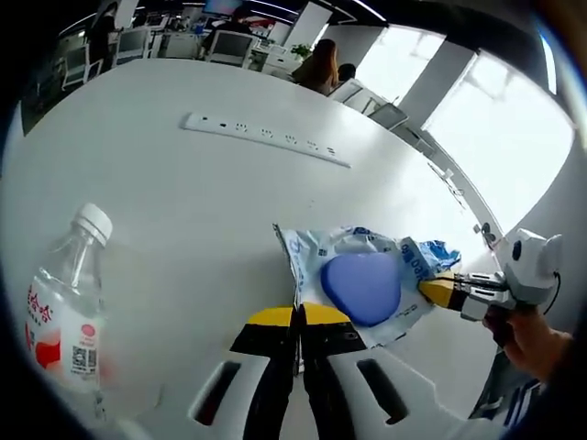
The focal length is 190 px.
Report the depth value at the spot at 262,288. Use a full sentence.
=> The scene depth at the spot at 262,288 is 140 mm.
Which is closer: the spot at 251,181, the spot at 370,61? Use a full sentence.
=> Of the spot at 251,181 and the spot at 370,61, the lower depth value goes to the spot at 251,181.
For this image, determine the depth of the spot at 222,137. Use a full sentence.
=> From where the picture was taken, the spot at 222,137 is about 235 mm away.
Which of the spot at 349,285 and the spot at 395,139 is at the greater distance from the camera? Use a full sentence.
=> Between the spot at 349,285 and the spot at 395,139, the more distant from the lens is the spot at 395,139.
